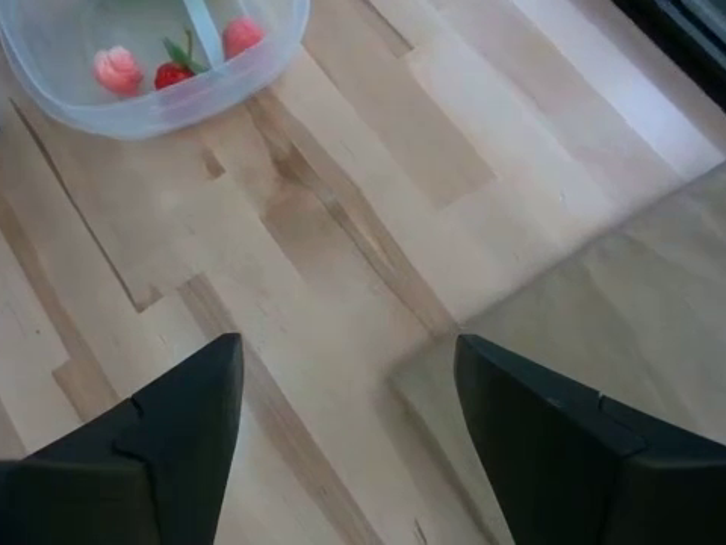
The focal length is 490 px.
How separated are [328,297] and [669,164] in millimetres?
223

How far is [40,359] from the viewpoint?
259 mm

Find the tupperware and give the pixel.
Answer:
(144, 84)

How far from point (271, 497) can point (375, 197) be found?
0.581 ft

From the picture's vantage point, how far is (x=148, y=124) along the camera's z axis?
25.3cm

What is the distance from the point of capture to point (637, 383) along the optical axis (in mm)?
275

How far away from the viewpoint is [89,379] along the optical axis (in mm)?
259

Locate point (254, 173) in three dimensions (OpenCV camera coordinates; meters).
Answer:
(-0.066, -0.060, 0.295)

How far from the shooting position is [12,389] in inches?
10.00

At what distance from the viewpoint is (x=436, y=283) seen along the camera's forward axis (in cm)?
28.7

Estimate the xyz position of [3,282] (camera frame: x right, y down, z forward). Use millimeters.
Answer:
(-211, 6, 268)

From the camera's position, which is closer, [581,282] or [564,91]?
[581,282]

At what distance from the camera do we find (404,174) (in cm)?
30.2

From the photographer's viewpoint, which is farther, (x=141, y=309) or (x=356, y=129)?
(x=356, y=129)

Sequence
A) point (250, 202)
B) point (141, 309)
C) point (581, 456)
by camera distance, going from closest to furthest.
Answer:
point (581, 456), point (141, 309), point (250, 202)

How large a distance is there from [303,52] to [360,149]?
0.08 metres

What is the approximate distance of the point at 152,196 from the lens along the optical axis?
0.29m

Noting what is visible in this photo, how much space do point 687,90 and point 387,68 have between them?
0.621 ft
